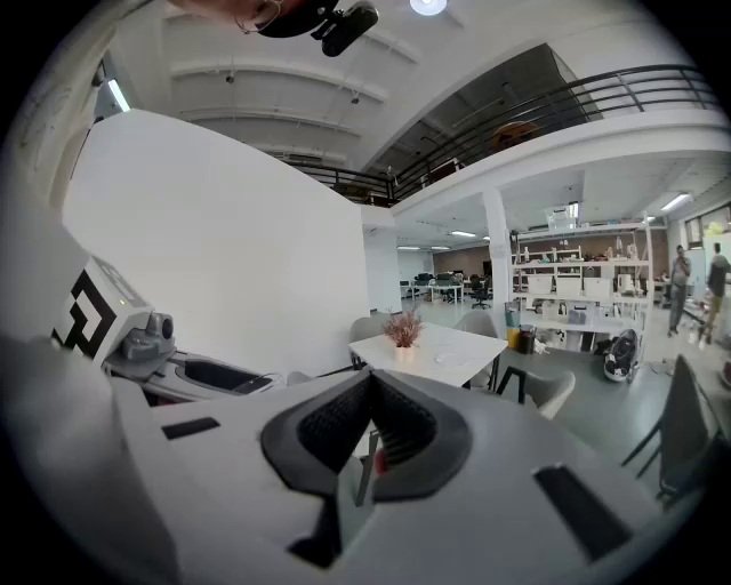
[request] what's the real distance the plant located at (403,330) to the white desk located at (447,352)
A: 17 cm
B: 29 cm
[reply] B
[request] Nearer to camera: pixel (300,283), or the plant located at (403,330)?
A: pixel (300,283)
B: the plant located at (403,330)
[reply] B
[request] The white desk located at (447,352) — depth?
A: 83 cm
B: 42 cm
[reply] A
